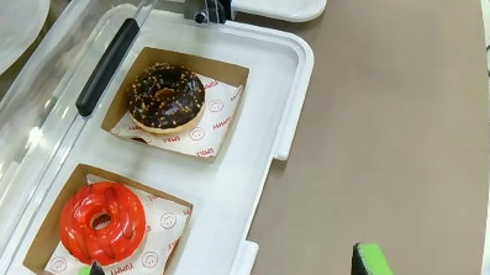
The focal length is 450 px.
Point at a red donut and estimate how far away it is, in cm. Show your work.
Position in the image: (109, 244)
Edge pixels: (72, 254), (134, 193)
Size in pixels = sqrt((134 - 72)**2 + (254 - 193)**2) = 87 px
True size ~ 9.1 cm
Distance = focal length * true size / size in pixels = 450 * 9.1 / 87 = 47.1 cm
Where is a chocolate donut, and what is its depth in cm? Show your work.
Position in the image: (167, 94)
Edge pixels: (127, 98), (204, 98)
Size in pixels = 204 - 127 = 77 px
True size ~ 9.1 cm
Distance = focal length * true size / size in pixels = 450 * 9.1 / 77 = 53.2 cm
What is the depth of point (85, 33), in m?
0.373
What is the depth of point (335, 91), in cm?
53.9
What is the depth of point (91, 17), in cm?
38.4
